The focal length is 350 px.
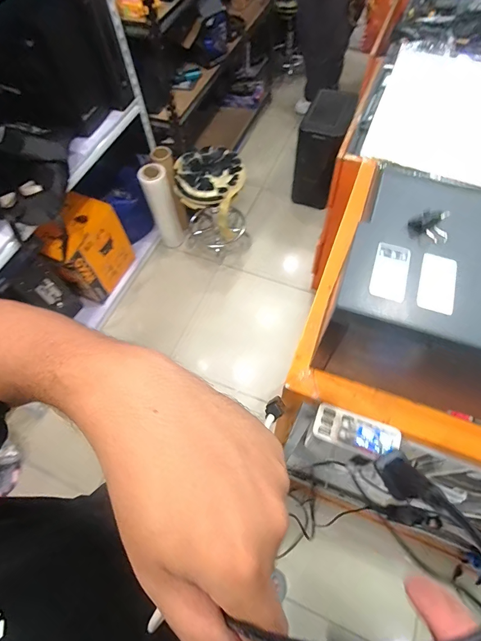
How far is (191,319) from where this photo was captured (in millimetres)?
1720

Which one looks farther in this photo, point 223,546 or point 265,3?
point 265,3

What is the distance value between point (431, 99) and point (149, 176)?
1460mm

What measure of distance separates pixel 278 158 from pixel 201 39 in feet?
2.899

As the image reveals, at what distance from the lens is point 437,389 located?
366 millimetres

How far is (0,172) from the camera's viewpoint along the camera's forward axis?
1123mm

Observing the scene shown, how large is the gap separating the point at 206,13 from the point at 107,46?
546mm

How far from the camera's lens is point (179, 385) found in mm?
174

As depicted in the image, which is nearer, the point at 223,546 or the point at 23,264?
the point at 223,546

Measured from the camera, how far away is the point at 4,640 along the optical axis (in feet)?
0.606

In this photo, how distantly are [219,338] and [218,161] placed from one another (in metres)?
0.838

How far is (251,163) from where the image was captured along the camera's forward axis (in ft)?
7.594

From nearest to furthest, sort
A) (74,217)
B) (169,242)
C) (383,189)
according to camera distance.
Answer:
(383,189) → (74,217) → (169,242)

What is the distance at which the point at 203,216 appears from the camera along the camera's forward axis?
1.993 m

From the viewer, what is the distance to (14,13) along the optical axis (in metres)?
0.944

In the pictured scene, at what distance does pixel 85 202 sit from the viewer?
155.5 centimetres

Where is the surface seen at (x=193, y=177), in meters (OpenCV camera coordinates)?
(-0.218, -0.656, 1.602)

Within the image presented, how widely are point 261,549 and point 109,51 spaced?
1.693 meters

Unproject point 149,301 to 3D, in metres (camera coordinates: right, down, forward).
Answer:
(-0.480, -0.102, 1.837)

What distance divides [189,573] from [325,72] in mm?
2436

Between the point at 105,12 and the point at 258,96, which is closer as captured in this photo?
the point at 105,12

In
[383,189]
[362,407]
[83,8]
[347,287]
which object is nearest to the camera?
[347,287]

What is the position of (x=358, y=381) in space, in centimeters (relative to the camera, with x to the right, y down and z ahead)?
(13.4, 6.9, 39.7)
